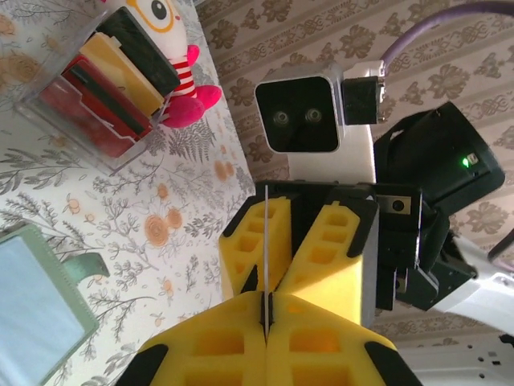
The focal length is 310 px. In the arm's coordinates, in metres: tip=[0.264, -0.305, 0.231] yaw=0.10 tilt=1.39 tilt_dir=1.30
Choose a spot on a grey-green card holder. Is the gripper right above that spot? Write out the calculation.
Grey-green card holder: pixel (36, 310)
Where the gripper would land: left of the image
Error right in the image ≈ 0.040 m
Error up in the image ≈ 0.049 m
Image right, in the arm's axes = (cos(yaw), sin(yaw)) = (cos(0.10), sin(0.10)) = (0.995, 0.100)
Image up, in the arm's axes = (-sin(yaw), cos(yaw)) = (-0.100, 0.995)
Move = error right * image right + error up * image up = 0.040 * (0.995, 0.100) + 0.049 * (-0.100, 0.995) = (0.035, 0.053) m
New position = tip + move = (0.264, -0.305) + (0.035, 0.053) = (0.299, -0.252) m
Length of the move = sqrt(0.035^2 + 0.053^2) = 0.064 m
Lined up (within 0.02 m)? 0.064 >= 0.02, so no
